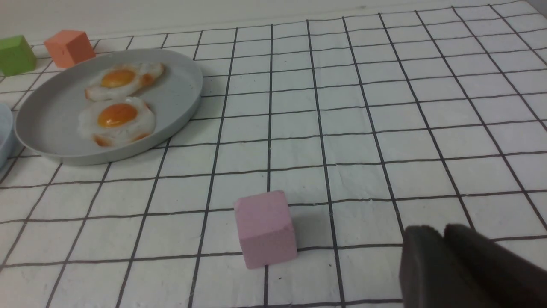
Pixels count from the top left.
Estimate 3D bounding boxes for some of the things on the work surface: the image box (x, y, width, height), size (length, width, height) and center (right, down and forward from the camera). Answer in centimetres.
pink cube: [235, 190, 62, 79]; [3.4, 3.2, 3.9]; [-0.5, 5.3, 25.9] cm

